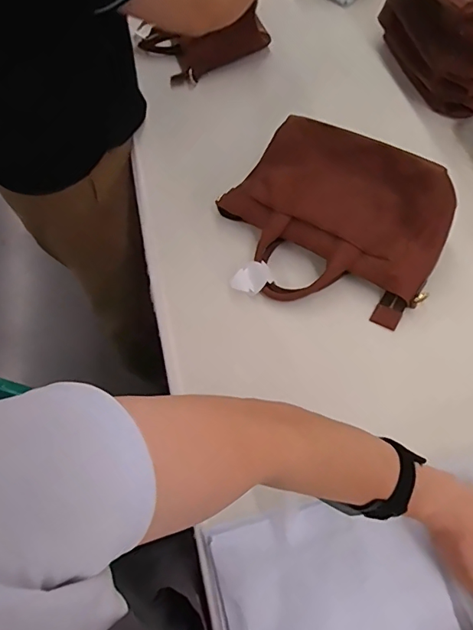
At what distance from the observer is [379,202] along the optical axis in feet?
2.054

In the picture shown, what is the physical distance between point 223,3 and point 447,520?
708 mm

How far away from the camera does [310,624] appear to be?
43.6 centimetres

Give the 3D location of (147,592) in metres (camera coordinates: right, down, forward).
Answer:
(-0.085, 0.266, 0.455)

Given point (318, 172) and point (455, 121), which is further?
point (455, 121)

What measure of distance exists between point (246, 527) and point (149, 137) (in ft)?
2.204

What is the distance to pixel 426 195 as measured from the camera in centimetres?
61.8

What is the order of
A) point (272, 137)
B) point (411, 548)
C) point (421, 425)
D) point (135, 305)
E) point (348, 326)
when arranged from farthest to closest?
1. point (135, 305)
2. point (272, 137)
3. point (348, 326)
4. point (421, 425)
5. point (411, 548)

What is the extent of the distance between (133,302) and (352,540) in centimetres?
72.4

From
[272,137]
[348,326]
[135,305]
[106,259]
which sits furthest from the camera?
[135,305]

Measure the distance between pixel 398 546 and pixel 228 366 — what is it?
27.9 cm

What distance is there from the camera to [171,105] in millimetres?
919

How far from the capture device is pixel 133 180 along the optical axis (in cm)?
85.2

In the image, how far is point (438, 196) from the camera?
2.022 ft

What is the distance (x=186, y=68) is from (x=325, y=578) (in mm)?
916

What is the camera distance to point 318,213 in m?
0.636

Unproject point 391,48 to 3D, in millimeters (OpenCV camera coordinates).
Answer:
(305, -525, 935)

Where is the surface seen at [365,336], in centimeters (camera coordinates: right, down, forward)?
(16.4, 2.8, 60.4)

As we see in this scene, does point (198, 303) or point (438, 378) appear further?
point (198, 303)

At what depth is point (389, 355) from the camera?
58.5 cm

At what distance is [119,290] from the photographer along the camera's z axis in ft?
3.376

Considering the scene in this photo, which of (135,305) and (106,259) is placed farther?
(135,305)

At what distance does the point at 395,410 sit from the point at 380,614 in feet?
0.668
